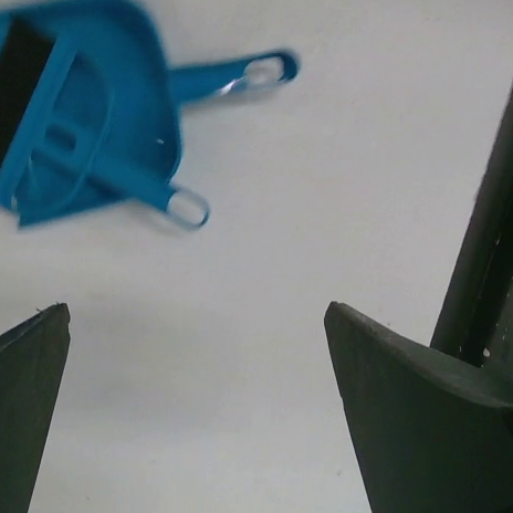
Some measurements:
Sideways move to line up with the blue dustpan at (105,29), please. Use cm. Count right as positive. -5.6
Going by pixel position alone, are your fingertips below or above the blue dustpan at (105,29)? Below
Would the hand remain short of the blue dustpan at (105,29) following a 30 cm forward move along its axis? No
